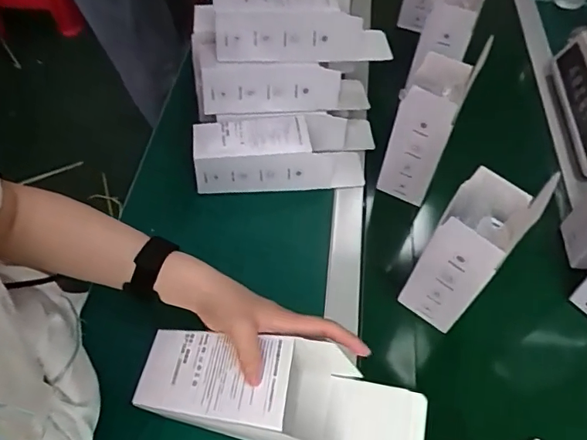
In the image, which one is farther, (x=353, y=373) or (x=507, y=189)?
(x=507, y=189)

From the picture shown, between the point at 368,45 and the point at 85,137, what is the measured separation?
173.9 cm

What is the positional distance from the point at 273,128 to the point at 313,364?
0.376 metres

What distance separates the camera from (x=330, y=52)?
659 mm

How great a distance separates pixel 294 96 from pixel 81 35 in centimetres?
166.1

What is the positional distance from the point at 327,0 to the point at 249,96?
0.162m

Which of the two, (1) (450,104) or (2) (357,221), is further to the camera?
(2) (357,221)

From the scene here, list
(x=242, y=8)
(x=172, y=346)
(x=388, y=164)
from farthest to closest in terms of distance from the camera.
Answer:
(x=388, y=164)
(x=242, y=8)
(x=172, y=346)

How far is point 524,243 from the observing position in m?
0.744

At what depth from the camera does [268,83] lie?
68.1 centimetres

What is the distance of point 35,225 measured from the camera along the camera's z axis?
0.426 meters

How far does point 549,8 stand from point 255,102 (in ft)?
2.517

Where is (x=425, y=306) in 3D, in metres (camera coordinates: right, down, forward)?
(0.159, 0.104, 0.587)

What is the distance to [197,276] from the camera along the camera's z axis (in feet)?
1.370

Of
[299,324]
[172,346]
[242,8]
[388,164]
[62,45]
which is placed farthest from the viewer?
[62,45]

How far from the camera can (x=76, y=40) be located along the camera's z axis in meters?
2.019

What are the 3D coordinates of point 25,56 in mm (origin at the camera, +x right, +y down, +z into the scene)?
(-1087, -662, 1974)

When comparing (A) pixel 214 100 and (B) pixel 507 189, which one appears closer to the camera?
(B) pixel 507 189

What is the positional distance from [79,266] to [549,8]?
108.7 cm

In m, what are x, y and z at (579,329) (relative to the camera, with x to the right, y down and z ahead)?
(0.447, 0.171, 0.761)

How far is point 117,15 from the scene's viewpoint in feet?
3.818

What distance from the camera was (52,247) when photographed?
16.93 inches

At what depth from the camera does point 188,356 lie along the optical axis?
0.443 m
